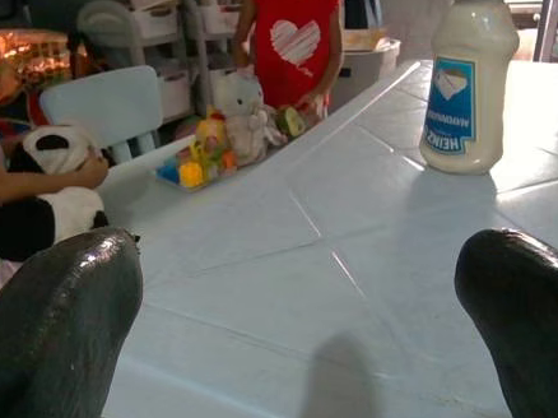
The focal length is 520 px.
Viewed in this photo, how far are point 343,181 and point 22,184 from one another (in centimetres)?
62.5

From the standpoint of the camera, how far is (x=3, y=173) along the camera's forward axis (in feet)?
2.65

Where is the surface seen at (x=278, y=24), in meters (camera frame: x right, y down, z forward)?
(-0.002, -0.453, 1.292)

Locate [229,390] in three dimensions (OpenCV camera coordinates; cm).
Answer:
(-1.9, 7.0, 19.7)

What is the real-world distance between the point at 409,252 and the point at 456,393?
0.342 feet

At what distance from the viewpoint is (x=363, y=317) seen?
0.774ft

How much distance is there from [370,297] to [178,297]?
94 mm

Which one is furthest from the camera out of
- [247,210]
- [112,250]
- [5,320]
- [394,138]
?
[394,138]

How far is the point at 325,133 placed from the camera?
1.654 ft

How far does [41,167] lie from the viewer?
2.830 ft

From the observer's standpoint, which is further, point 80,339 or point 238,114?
point 238,114

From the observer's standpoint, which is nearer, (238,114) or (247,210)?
(247,210)

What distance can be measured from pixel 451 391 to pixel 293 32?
1217 millimetres

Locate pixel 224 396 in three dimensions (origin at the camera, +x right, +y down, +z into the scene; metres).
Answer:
(-0.020, 0.071, 0.193)

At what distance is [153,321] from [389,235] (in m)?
0.15

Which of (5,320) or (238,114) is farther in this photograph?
(238,114)

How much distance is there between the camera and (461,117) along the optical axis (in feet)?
1.22

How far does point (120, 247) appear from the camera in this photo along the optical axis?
9.1cm

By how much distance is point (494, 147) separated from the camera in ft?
1.24

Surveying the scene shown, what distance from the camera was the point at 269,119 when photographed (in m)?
1.21

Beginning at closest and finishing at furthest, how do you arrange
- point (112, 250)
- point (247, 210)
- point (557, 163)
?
point (112, 250), point (247, 210), point (557, 163)

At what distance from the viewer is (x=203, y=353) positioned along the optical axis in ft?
0.71

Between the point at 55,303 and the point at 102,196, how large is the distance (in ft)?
3.45
